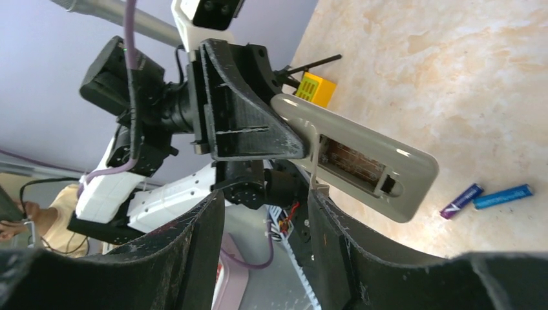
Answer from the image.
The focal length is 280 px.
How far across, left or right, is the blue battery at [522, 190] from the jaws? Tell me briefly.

Looks like 8.1 inches right.

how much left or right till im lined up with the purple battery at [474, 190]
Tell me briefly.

Probably 7.4 inches right.

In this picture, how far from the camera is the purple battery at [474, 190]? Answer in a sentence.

It's roughly 10.0 inches from the lens.

